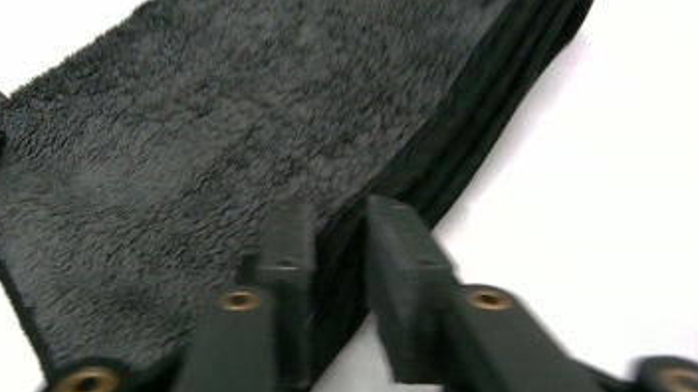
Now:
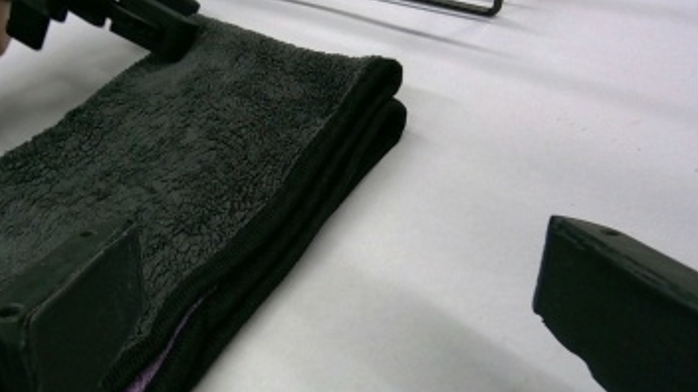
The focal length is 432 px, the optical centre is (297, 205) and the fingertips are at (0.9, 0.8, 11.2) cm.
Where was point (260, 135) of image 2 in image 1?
[402, 33]
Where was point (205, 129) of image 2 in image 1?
[325, 27]
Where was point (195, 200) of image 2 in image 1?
[330, 115]
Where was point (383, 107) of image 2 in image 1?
out of view
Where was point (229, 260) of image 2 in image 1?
[391, 185]
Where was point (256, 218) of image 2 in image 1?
[419, 135]
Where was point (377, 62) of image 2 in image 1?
out of view
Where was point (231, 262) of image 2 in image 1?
[394, 188]
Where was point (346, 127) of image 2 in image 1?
[531, 16]
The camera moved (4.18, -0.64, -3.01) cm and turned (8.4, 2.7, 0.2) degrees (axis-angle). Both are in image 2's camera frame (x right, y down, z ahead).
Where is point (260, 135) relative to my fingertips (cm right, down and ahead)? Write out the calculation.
Match in image 1: (402, 33)
Lens distortion: small
Without the rotation = (402, 33) rotated by (-8.4, -2.7, -0.2) degrees = (376, 104)
Shift in x = 376 - 260 = 116 px
Pixels from centre = 376 - 297 = 79 px
Depth = (focal length × move right - pixels from centre × move ahead) / shift = (432 × 4.18 - 79 × (-3.01)) / 116 = (1805.76 - (-237.79)) / 116 = 2043.55 / 116 = 17.6 cm
Right of the camera = (x - centre x) × depth / focal length = (260 - 297) × 17.6 / 432 = -1.5 cm
Down from the camera = (y - centre y) × depth / focal length = (135 - 205) × 17.6 / 432 = -2.9 cm
From the fingertips = (right, down, depth) - fingertips = (-1.5, -2.9, 17.6) - (0.9, 0.8, 11.2) = (-2.4, -3.7, 6.4) cm
Would the fingertips close on that exact spot? no
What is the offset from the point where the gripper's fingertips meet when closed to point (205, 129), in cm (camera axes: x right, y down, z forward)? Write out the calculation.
Match in image 1: (325, 27)
Lens distortion: small
Without the rotation = (325, 27) rotated by (-8.4, -2.7, -0.2) degrees = (303, 98)
Shift in x = 303 - 205 = 98 px
Pixels from centre = 303 - 297 = 6 px
Depth = (focal length × move right - pixels from centre × move ahead) / shift = (432 × 4.18 - 6 × (-3.01)) / 98 = (1805.76 - (-18.06)) / 98 = 1823.82 / 98 = 18.6 cm
Right of the camera = (x - centre x) × depth / focal length = (205 - 297) × 18.6 / 432 = -4.0 cm
Down from the camera = (y - centre y) × depth / focal length = (129 - 205) × 18.6 / 432 = -3.3 cm
From the fingertips = (right, down, depth) - fingertips = (-4.0, -3.3, 18.6) - (0.9, 0.8, 11.2) = (-4.9, -4.1, 7.4) cm
Would the fingertips close on that exact spot? no
